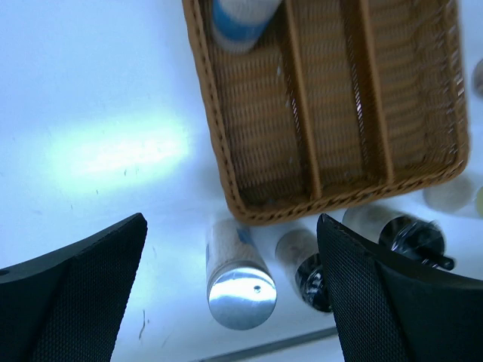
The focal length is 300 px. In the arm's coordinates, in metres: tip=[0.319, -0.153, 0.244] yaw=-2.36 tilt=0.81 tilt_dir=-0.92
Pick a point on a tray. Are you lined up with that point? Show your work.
Tray: at (341, 113)
Where the gripper would land, going straight down: (212, 182)
Error right in the image ≈ 0.163 m
Error up in the image ≈ 0.089 m
Image right, in the arm's axes = (cos(yaw), sin(yaw)) = (cos(-2.36), sin(-2.36)) = (-0.710, -0.704)
Image up, in the arm's axes = (-sin(yaw), cos(yaw)) = (0.704, -0.710)
Move = error right · image right + error up · image up = 0.163 · (-0.710, -0.704) + 0.089 · (0.704, -0.710) = (-0.053, -0.178) m
New position = tip + move = (0.319, -0.153) + (-0.053, -0.178) = (0.266, -0.331) m
Distance to move = √((-0.053)² + (-0.178)²) = 0.186 m
Lined up (within 0.02 m)? 0.186 ≥ 0.02, so no
